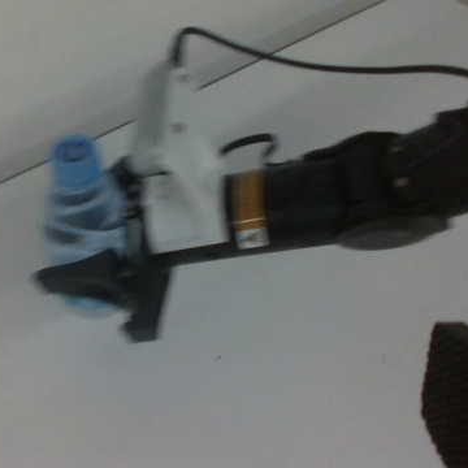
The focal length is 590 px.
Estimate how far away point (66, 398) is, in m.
0.485
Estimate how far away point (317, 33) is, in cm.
78.4
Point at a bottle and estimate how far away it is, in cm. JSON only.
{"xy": [86, 200], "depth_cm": 39.9}
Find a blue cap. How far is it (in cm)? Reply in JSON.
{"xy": [74, 154], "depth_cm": 39.7}
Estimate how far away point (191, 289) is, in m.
0.552
